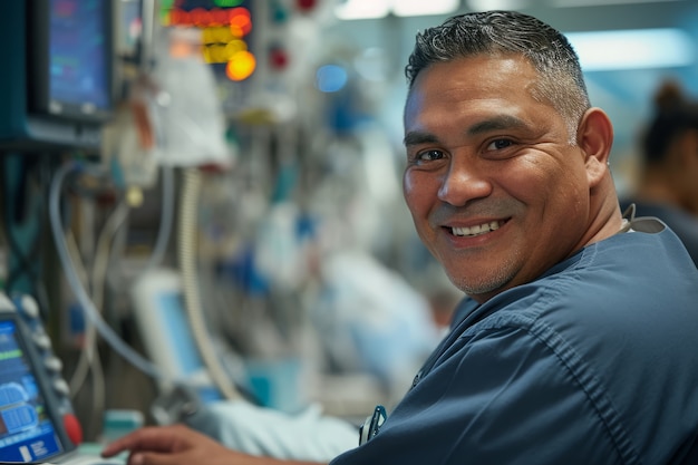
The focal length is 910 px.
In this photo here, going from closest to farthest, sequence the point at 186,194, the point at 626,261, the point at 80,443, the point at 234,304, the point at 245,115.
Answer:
the point at 626,261, the point at 80,443, the point at 186,194, the point at 245,115, the point at 234,304

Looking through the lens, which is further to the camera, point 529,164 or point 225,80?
point 225,80

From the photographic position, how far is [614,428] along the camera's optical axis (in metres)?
1.20

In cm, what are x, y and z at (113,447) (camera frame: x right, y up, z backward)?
(-46, -42, -178)

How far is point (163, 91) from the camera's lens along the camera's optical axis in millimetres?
2635

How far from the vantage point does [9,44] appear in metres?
1.95

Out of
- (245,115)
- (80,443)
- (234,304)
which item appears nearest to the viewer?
(80,443)

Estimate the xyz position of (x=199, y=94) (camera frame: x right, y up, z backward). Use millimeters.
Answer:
(-457, 421, -2771)

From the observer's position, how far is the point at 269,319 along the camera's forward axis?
496 centimetres

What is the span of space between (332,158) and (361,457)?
4281 mm

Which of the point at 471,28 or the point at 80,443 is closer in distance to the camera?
the point at 471,28

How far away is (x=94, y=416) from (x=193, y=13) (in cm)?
160

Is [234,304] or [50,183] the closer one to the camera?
[50,183]

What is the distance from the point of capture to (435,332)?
552 cm

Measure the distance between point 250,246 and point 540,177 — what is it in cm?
323

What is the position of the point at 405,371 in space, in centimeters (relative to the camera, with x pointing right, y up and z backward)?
(31, -76, -494)

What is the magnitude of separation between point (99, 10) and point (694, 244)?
1963mm

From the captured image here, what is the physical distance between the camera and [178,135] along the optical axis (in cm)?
267

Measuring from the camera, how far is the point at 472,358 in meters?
1.26

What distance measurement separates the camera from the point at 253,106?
3549 mm

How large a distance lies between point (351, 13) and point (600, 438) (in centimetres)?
722

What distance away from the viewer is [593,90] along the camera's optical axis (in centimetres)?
833

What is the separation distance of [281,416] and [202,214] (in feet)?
7.51
